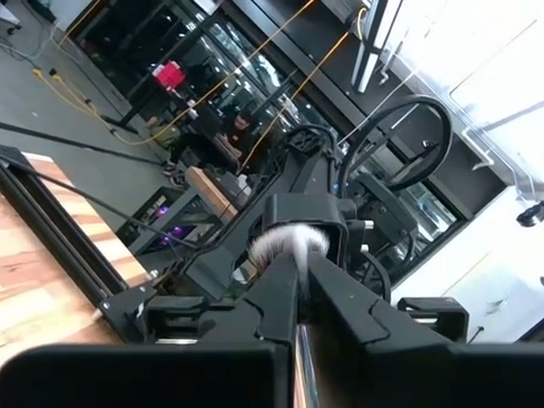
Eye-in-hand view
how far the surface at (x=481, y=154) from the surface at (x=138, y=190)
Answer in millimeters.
Around 3728 mm, point to point.
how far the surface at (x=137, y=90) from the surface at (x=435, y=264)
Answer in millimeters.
Around 4194 mm, point to point.
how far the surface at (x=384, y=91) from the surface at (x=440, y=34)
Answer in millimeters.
Around 990 mm, point to point.
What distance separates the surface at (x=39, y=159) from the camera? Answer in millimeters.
710 mm from the camera.
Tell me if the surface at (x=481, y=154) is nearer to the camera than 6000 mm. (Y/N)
Y.
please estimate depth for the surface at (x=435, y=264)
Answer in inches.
Around 158.0 in.
